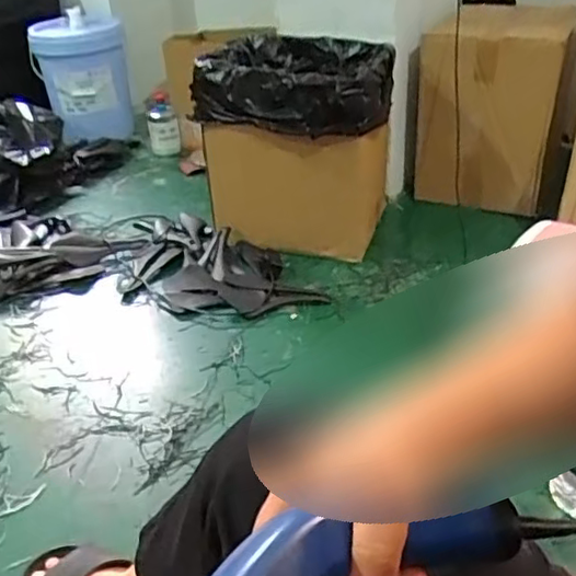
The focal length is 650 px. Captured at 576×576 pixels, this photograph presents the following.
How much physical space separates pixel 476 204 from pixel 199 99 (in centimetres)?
70.6

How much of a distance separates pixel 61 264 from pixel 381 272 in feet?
2.33

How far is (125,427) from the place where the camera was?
1.07m

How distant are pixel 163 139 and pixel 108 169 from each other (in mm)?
190

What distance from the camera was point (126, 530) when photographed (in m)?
0.91

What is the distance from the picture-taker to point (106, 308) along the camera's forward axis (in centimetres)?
138.2

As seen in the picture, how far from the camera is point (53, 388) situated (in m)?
1.16

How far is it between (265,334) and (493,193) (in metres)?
0.70

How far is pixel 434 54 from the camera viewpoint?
153.4 centimetres

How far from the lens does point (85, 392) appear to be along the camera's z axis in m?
1.15

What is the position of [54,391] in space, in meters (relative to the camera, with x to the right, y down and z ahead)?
(-0.419, 0.185, 1.153)

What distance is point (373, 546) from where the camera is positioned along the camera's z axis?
279 mm

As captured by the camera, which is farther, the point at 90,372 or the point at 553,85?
the point at 553,85

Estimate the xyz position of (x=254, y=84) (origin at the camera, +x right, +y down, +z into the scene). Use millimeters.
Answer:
(-66, -401, 1289)

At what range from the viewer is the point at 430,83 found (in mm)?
1554

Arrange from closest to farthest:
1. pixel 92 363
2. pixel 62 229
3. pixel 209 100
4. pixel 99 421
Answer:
pixel 99 421, pixel 92 363, pixel 209 100, pixel 62 229

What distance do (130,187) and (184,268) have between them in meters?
0.56

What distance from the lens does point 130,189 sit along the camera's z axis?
185.5 centimetres

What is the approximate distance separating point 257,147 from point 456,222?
1.893 feet

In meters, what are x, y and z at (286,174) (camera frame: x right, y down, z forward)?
(-0.004, -0.226, 1.301)

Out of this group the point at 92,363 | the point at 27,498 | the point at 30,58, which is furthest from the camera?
the point at 30,58

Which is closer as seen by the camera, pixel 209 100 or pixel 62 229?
pixel 209 100

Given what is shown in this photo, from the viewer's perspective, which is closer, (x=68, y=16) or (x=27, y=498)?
(x=27, y=498)
